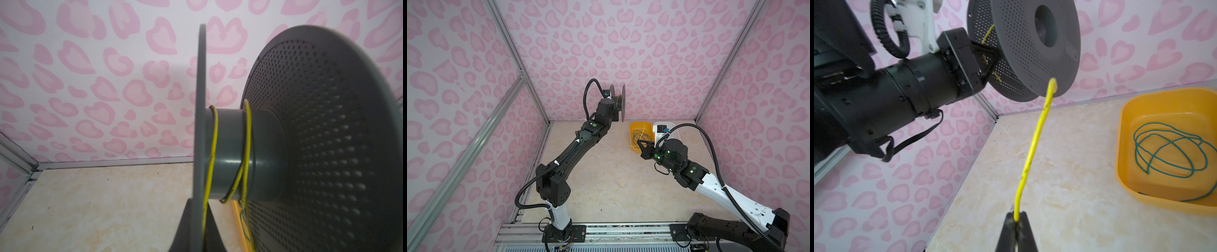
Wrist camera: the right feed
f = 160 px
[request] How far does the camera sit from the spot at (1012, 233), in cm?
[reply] Approx. 7 cm
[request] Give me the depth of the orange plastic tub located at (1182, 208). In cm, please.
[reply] Approx. 25 cm
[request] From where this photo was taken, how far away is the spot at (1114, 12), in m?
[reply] Approx. 0.39 m
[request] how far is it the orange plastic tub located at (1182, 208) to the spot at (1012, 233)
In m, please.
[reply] Approx. 0.33 m
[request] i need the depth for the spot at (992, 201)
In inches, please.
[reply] Approx. 21 in
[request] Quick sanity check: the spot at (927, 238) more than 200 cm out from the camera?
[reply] No
